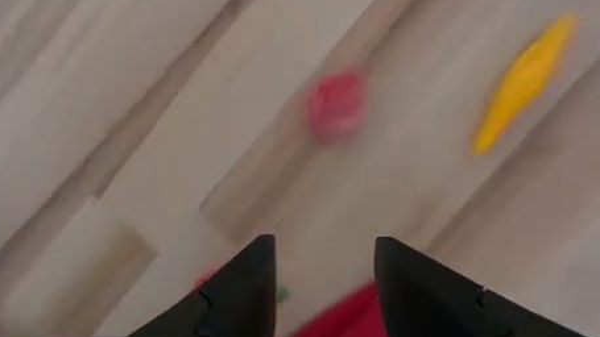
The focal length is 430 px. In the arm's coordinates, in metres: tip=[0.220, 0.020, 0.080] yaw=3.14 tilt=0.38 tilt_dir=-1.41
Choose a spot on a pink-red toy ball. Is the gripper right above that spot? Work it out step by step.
Pink-red toy ball: at (335, 103)
Where the gripper would land: (322, 231)
Gap right in the image ≈ 0.006 m
Gap up in the image ≈ 0.058 m
Image right, in the arm's axes = (cos(yaw), sin(yaw)) = (cos(3.14), sin(3.14)) = (-1.000, 0.002)
Image up, in the arm's axes = (-sin(yaw), cos(yaw)) = (-0.002, -1.000)
Move = gap right · image right + gap up · image up = 0.006 · (-1.000, 0.002) + 0.058 · (-0.002, -1.000) = (-0.006, -0.058) m
Goal = tip + move = (0.220, 0.020) + (-0.006, -0.058) = (0.214, -0.038) m
Length of the move = √((-0.006)² + (-0.058)²) = 0.058 m
Lined up (within 0.02 m)? 0.058 ≥ 0.02, so no
